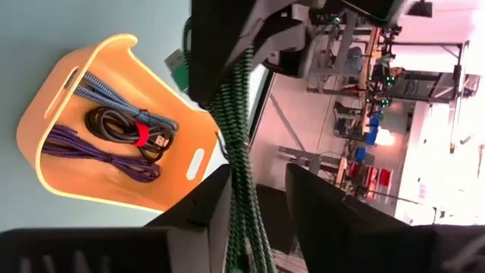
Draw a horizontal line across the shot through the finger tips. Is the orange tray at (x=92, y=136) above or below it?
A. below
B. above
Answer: B
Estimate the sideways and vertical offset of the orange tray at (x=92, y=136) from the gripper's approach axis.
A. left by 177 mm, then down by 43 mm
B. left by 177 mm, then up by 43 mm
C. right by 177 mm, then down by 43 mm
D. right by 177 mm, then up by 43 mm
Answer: A
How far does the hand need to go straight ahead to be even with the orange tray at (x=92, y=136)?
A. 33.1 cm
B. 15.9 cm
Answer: B
